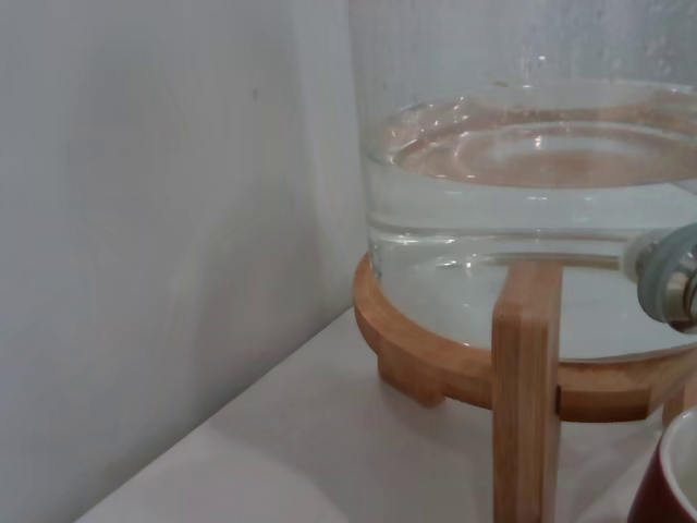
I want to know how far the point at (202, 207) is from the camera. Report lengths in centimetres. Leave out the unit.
33.7
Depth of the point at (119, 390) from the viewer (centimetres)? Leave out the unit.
32.2
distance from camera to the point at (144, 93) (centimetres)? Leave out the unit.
29.3
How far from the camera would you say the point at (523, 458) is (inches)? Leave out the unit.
7.3
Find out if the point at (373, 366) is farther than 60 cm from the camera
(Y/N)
N.
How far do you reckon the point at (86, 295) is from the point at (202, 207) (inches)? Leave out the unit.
2.9
